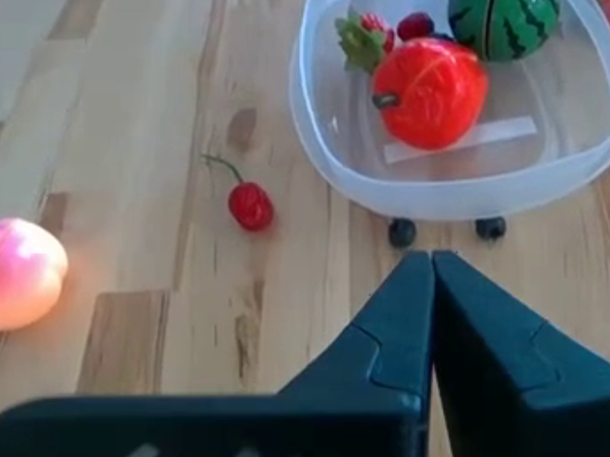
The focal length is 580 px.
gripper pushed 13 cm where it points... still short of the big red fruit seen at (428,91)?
yep

